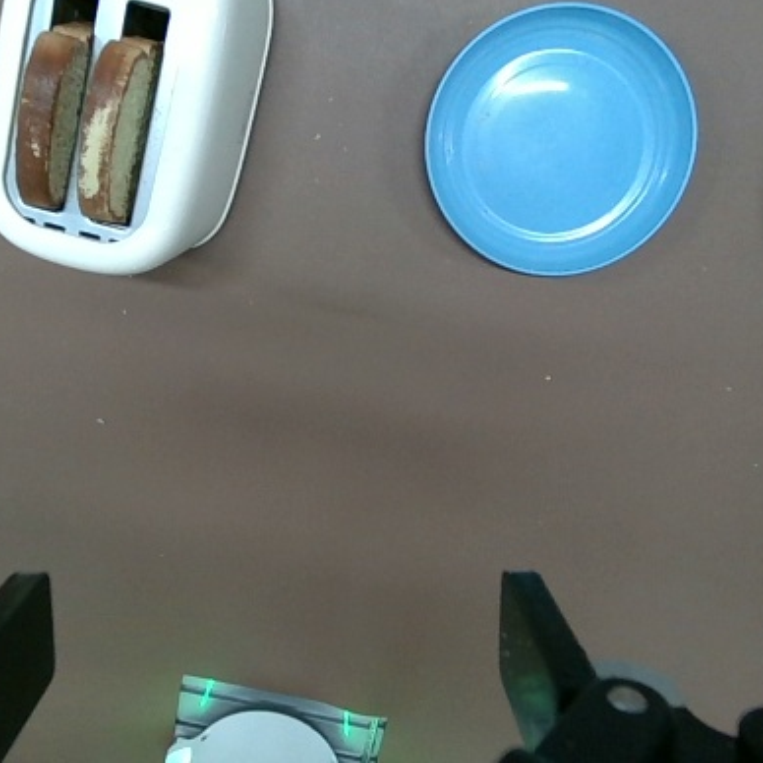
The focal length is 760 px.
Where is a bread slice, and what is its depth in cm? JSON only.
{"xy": [117, 99], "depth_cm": 40.4}
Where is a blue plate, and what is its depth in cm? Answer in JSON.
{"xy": [563, 115], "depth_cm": 57.3}
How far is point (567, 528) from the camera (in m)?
0.659
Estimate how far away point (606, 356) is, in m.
0.622
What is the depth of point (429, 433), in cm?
64.6
